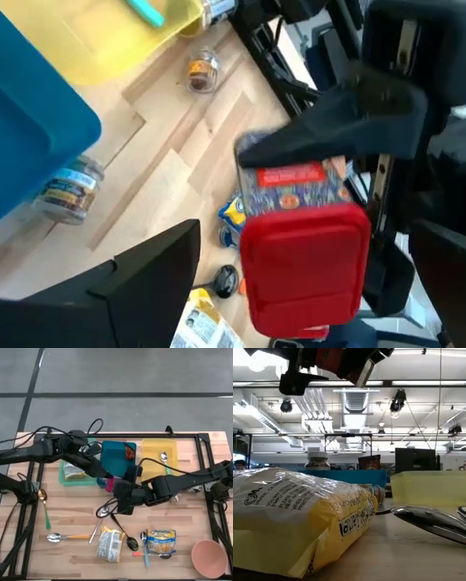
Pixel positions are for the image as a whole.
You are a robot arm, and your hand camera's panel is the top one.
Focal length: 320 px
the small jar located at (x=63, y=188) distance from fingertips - 24.5 cm
